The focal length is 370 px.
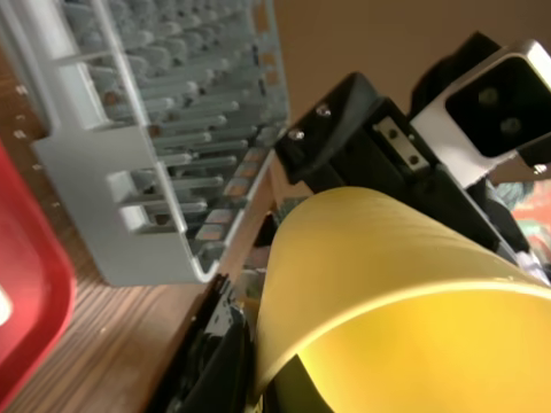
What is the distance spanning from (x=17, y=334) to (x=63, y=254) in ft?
0.213

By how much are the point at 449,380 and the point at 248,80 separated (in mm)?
665

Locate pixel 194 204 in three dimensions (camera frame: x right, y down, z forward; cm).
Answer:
(-8.2, -0.2, 37.2)

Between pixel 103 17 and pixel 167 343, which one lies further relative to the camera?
pixel 167 343

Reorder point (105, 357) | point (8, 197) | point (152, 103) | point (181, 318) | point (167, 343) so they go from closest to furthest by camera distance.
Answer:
point (8, 197) → point (152, 103) → point (105, 357) → point (167, 343) → point (181, 318)

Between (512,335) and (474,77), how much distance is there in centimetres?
12.5

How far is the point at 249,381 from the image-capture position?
75 mm

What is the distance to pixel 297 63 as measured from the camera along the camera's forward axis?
809 mm

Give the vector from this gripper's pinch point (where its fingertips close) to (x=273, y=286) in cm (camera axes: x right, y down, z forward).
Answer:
(0.5, -1.2, 0.7)

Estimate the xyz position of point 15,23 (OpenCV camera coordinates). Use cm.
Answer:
(-16.5, -11.6, 22.8)

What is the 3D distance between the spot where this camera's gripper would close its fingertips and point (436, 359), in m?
0.070

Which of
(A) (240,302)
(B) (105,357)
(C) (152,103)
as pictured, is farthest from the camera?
(A) (240,302)

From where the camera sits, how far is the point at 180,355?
0.487 meters

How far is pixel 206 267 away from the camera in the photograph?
36.6cm

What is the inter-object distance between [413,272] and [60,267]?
0.292 m

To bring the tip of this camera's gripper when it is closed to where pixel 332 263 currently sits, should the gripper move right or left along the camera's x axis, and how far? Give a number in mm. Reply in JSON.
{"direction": "right", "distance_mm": 19}

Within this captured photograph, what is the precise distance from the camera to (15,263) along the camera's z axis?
263 millimetres

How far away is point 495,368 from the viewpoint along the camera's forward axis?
0.113 metres

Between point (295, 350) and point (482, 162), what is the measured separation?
0.556 feet

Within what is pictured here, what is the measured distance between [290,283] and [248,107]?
641 mm

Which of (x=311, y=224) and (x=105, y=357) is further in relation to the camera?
(x=105, y=357)

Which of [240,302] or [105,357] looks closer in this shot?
[105,357]

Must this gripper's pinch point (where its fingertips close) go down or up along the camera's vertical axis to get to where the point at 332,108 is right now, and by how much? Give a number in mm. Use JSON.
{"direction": "up", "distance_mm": 83}

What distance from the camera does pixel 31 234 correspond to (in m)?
0.269

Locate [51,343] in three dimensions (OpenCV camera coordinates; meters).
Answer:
(-0.170, 0.104, 0.272)

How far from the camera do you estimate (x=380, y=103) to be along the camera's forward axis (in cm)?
20.5

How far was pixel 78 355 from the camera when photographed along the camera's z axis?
1.047ft
